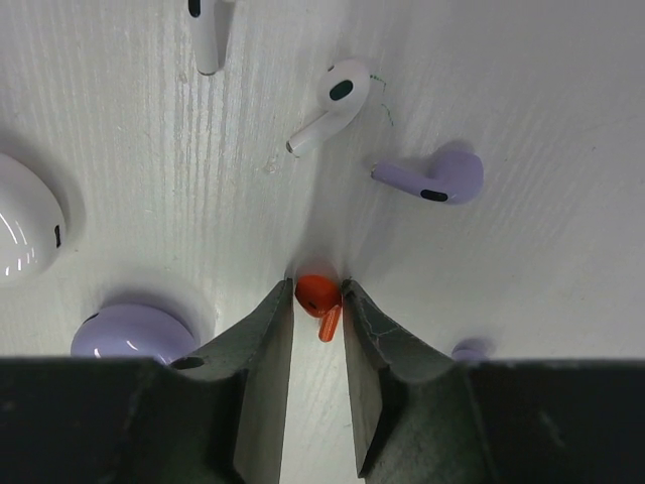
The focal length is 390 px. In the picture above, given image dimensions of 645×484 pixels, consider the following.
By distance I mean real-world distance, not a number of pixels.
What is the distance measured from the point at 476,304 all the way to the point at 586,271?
0.132 ft

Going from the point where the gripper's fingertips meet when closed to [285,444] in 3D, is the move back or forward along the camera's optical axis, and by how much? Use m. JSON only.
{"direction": "forward", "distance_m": 0.058}

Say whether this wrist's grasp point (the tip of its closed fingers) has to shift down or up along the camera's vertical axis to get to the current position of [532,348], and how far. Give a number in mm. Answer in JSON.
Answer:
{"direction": "down", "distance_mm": 27}

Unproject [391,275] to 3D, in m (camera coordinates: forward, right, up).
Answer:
(0.146, 0.026, -0.012)

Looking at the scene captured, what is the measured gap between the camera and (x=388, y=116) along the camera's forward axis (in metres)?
0.116

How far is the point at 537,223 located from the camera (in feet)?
0.436

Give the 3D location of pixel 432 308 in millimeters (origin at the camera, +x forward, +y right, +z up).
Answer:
(154, 43, -25)

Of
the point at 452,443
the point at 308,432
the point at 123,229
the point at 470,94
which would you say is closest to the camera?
the point at 452,443

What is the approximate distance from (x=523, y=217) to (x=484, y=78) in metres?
0.049

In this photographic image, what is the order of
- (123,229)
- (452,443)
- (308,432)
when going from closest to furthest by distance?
(452,443)
(123,229)
(308,432)

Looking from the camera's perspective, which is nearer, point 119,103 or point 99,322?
point 119,103

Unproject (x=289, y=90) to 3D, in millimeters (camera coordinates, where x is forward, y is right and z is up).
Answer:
(113, -9, 44)

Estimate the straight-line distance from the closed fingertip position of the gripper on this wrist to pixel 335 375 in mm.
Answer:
51

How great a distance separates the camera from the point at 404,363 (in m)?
0.074

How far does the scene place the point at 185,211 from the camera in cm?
13.5

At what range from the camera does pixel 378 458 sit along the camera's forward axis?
2.78 inches

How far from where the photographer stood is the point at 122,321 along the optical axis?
0.146 m

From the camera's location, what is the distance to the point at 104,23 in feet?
0.346

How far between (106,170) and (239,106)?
51 mm

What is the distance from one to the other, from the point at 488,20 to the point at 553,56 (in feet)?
0.070

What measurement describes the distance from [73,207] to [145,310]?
0.045 meters

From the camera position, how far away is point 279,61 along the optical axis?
10.9 centimetres

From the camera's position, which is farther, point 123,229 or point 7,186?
point 123,229

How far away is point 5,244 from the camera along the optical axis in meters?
0.122

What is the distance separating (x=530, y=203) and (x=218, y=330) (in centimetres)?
12.8

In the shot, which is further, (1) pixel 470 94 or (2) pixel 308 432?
(2) pixel 308 432

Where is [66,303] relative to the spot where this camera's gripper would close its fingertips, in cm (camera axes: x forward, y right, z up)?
(1.0, -10.3, -0.8)
